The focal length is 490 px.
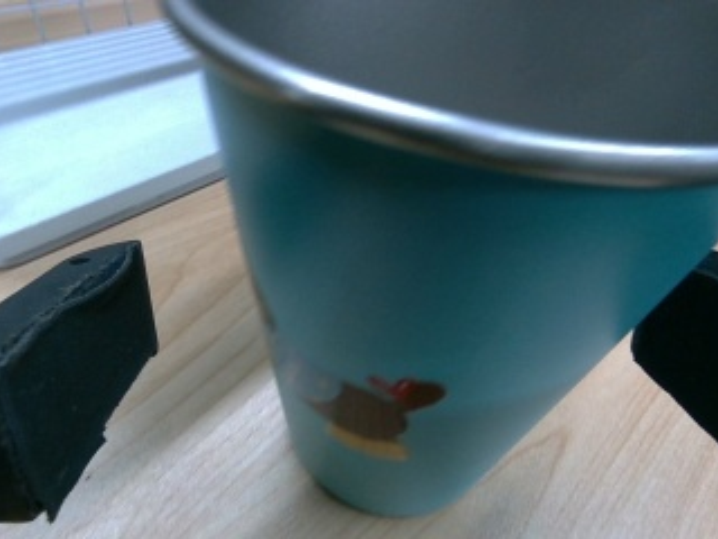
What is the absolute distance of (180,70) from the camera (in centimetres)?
25.9

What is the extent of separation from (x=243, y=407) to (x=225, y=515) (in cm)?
3.0

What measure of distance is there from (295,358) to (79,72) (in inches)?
9.82

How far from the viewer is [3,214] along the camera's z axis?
0.558 ft

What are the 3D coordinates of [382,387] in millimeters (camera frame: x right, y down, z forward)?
(3, 15, 64)

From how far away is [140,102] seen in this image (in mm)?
232

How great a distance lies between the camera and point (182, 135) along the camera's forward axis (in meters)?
0.21

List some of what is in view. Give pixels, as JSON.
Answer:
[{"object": "cup", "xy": [467, 281]}]

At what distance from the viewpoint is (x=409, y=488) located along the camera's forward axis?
0.345ft

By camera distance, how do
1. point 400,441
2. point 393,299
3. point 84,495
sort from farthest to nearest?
1. point 84,495
2. point 400,441
3. point 393,299

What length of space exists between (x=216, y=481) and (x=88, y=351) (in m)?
0.07

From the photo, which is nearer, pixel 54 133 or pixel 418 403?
pixel 418 403

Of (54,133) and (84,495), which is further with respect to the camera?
(54,133)

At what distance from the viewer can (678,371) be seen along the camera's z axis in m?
0.07

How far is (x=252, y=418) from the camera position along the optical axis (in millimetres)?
139

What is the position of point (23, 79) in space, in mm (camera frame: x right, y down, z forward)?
(-165, -93, 238)

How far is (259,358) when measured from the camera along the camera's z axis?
153 mm

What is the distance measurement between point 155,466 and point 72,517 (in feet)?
0.07
